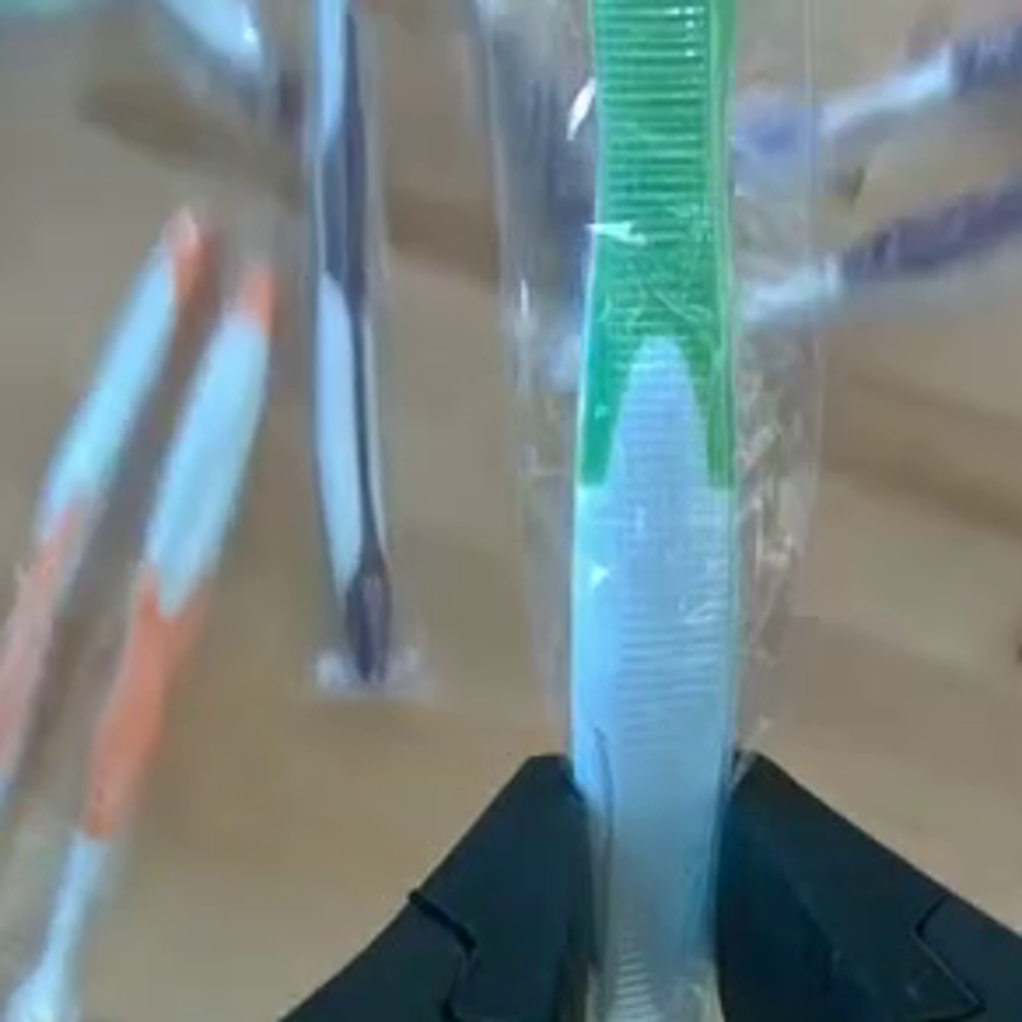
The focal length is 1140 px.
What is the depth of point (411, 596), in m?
0.245
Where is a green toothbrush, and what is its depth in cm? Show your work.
Pixel: (656, 435)
Edge pixels: (575, 568), (736, 568)
Span in the image = 736 − 575 = 161 px
Real span ≈ 1.4 cm
Distance from the camera = focal length × real span ÷ span in the image = 1140 × 1.4 ÷ 161 = 9.9 cm
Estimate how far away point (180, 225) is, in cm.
22.9
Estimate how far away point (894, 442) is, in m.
0.253
